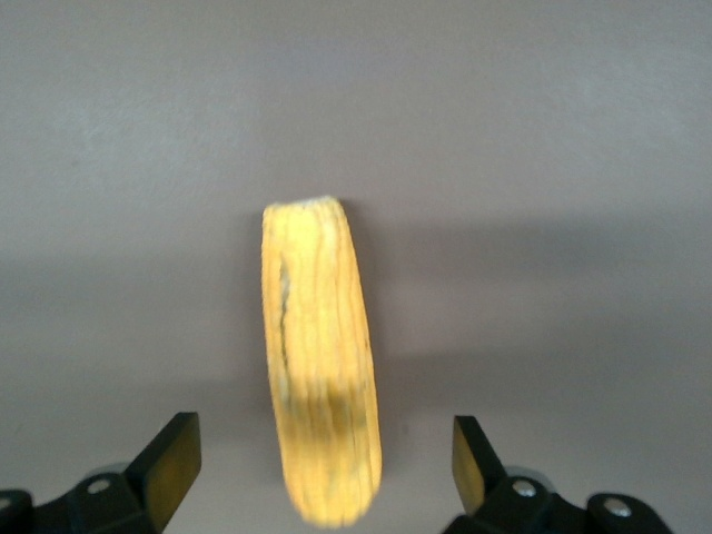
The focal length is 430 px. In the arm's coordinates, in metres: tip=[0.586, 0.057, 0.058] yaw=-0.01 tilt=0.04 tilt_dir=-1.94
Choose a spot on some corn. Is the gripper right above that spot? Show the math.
Corn: pixel (319, 362)
Spot straight below the gripper: (334, 396)
Offset right in the picture ≈ -0.005 m
Offset up in the picture ≈ 0.017 m
Picture right, in the arm's axes = (cos(yaw), sin(yaw)) = (cos(-0.01), sin(-0.01)) = (1.000, -0.010)
Picture up, in the arm's axes = (-sin(yaw), cos(yaw)) = (0.010, 1.000)
Move = offset right × picture right + offset up × picture up = -0.005 × (1.000, -0.010) + 0.017 × (0.010, 1.000) = (-0.005, 0.017) m
Goal = tip + move = (0.586, 0.057) + (-0.005, 0.017) = (0.581, 0.074) m
Distance to move = √((-0.005)² + 0.017²) = 0.018 m
Lined up (within 0.02 m)? 0.018 < 0.02, so yes
